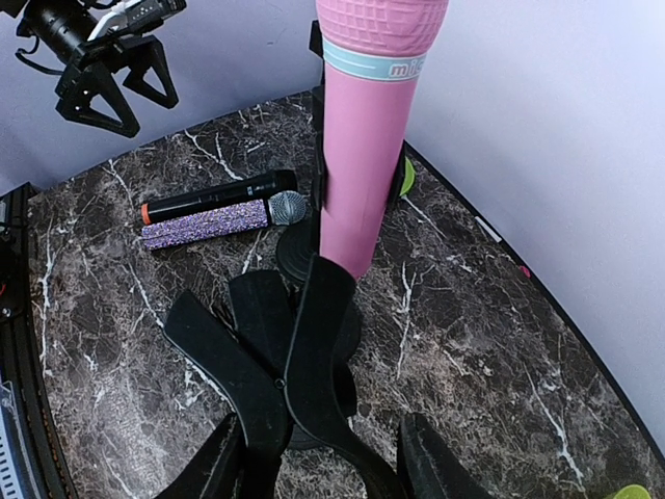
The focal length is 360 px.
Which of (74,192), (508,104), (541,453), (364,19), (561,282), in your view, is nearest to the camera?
(364,19)

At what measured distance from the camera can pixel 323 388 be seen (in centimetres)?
9.2

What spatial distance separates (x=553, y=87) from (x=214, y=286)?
530 millimetres

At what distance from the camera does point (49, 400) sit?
34.2 centimetres

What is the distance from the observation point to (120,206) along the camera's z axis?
0.53 meters

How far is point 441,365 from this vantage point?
419mm

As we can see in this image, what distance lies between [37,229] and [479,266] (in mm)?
744

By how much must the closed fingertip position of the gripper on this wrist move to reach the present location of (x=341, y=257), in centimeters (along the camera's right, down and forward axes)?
(1.0, -4.8, 10.2)

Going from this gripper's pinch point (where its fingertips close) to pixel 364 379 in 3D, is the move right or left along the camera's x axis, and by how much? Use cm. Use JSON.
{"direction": "right", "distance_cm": 4.9}

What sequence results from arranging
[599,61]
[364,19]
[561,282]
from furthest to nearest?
[561,282], [599,61], [364,19]

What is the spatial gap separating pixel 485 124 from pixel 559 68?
0.537 feet

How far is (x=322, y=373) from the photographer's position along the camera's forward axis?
3.71 inches

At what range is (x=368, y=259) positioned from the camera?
204 mm

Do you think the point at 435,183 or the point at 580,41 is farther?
the point at 435,183

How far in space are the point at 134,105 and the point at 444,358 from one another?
2.257ft

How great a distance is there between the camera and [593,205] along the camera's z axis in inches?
15.21

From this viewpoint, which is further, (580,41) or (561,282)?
(561,282)

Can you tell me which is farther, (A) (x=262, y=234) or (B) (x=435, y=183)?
(B) (x=435, y=183)

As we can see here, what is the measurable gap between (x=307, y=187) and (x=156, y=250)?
256 mm

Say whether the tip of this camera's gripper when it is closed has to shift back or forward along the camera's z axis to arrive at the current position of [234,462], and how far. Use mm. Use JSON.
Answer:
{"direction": "back", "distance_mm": 21}

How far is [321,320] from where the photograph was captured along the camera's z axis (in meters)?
0.10

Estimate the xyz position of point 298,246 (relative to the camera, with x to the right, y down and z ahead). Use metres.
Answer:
(-0.032, -0.005, 0.484)

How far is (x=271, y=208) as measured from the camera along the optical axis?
0.49 m

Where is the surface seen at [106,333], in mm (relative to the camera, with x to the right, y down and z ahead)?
(-289, 110, 407)

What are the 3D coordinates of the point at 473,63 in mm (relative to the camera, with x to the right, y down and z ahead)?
(232, -288, 465)

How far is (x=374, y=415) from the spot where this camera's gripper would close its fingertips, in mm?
326

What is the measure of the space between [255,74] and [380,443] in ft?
2.33
